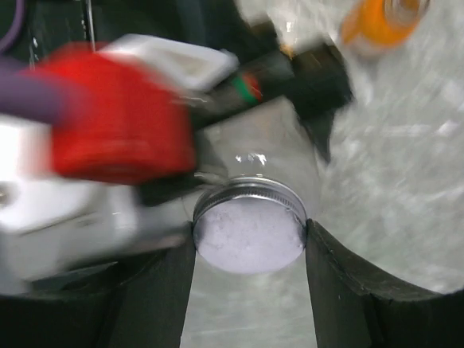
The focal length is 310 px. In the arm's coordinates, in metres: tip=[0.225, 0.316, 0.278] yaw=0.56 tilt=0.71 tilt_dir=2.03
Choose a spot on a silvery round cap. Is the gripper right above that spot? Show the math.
Silvery round cap: at (250, 219)
Going straight down, the gripper lands at: (249, 228)
Offset right in the picture: about 0.000 m
Offset up in the picture: about 0.007 m
Picture right, in the arm's axes = (cos(yaw), sin(yaw)) = (cos(0.56), sin(0.56)) = (0.847, 0.531)
Picture up, in the arm's axes = (-sin(yaw), cos(yaw)) = (-0.531, 0.847)
Move = offset right * picture right + offset up * picture up = 0.000 * (0.847, 0.531) + 0.007 * (-0.531, 0.847) = (-0.004, 0.006) m
Goal = tip + move = (0.225, 0.316) + (-0.004, 0.006) = (0.221, 0.322) m
Distance to move = sqrt((-0.004)^2 + 0.006^2) = 0.007 m
Lined up (within 0.02 m)? 0.007 < 0.02, so yes
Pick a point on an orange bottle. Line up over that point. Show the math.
Orange bottle: at (377, 25)
Going straight down, the gripper lands at: (249, 228)
Offset right in the picture: about 0.134 m
Offset up in the picture: about 0.150 m
Picture right, in the arm's axes = (cos(yaw), sin(yaw)) = (cos(0.56), sin(0.56)) = (0.847, 0.531)
Picture up, in the arm's axes = (-sin(yaw), cos(yaw)) = (-0.531, 0.847)
Move = offset right * picture right + offset up * picture up = 0.134 * (0.847, 0.531) + 0.150 * (-0.531, 0.847) = (0.034, 0.198) m
Goal = tip + move = (0.225, 0.316) + (0.034, 0.198) = (0.259, 0.514) m
Distance to move = sqrt(0.034^2 + 0.198^2) = 0.201 m
Lined up before the move (within 0.02 m)? 0.201 >= 0.02, so no
